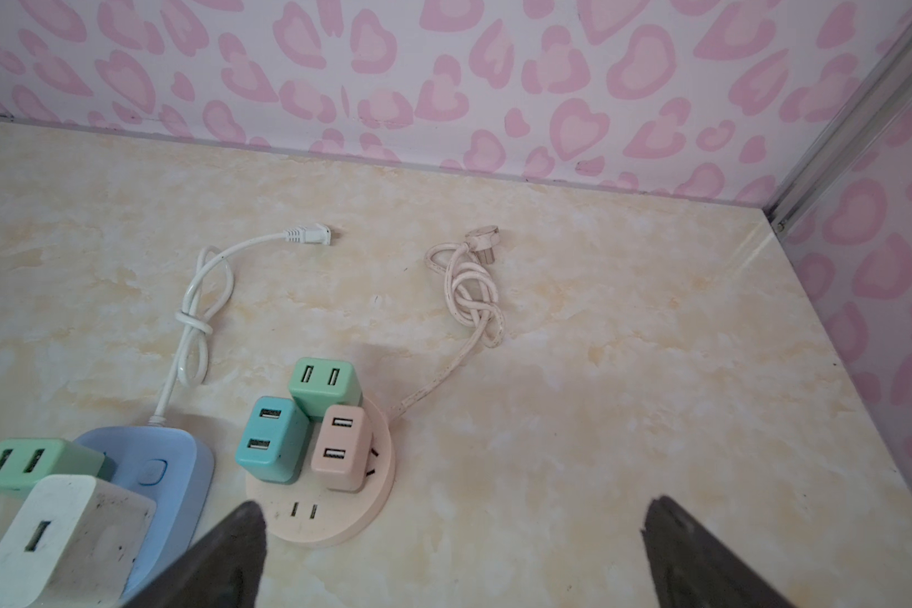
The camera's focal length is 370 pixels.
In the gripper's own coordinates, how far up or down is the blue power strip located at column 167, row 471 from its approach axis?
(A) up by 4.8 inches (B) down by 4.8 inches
(B) down by 4.8 inches
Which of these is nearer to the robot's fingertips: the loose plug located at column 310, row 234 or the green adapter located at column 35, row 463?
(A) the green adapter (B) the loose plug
(A) the green adapter
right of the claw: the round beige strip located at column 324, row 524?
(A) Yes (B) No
(B) No
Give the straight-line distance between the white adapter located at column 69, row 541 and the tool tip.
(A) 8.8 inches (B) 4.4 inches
(A) 8.8 inches
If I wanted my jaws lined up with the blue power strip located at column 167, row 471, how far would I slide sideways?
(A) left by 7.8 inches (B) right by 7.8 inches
(A) left by 7.8 inches
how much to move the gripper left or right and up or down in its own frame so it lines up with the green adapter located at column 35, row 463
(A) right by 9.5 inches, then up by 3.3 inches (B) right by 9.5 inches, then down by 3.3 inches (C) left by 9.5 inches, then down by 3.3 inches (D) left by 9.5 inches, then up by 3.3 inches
(C) left by 9.5 inches, then down by 3.3 inches
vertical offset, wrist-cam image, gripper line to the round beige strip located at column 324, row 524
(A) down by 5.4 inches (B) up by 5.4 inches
(A) down by 5.4 inches
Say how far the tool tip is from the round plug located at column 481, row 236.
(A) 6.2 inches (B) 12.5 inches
(B) 12.5 inches
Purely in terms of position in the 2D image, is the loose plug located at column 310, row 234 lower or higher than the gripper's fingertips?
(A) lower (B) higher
(B) higher
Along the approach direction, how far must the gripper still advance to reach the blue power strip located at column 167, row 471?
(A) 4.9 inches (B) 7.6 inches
(A) 4.9 inches
